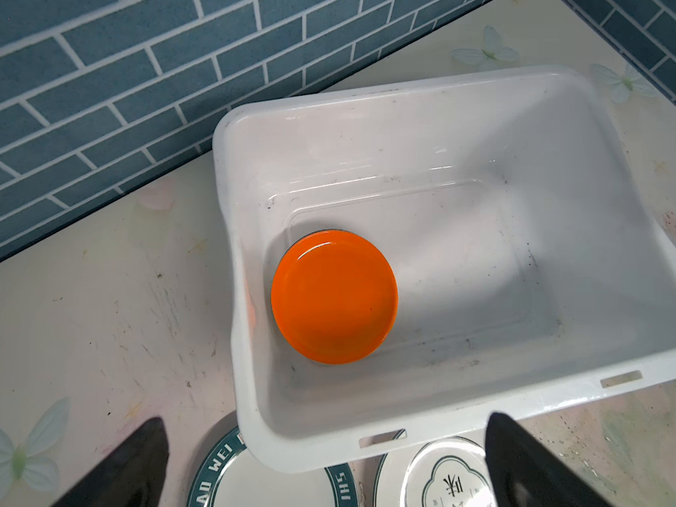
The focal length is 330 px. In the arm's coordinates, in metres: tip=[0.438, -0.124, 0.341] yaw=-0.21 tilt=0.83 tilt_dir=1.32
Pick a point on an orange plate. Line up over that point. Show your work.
Orange plate: at (335, 282)
Where the gripper would land: (308, 388)
Error right in the picture ≈ 0.032 m
Error up in the picture ≈ 0.112 m
Picture right, in the arm's axes = (cos(yaw), sin(yaw)) = (cos(-0.21), sin(-0.21)) = (0.978, -0.208)
Picture up, in the arm's axes = (-sin(yaw), cos(yaw)) = (0.208, 0.978)
Move = error right × picture right + error up × picture up = 0.032 × (0.978, -0.208) + 0.112 × (0.208, 0.978) = (0.055, 0.103) m
New position = tip + move = (0.438, -0.124) + (0.055, 0.103) = (0.493, -0.021) m
Distance to move = √(0.055² + 0.103²) = 0.117 m
Lined up before the move (within 0.02 m)? 0.117 ≥ 0.02, so no
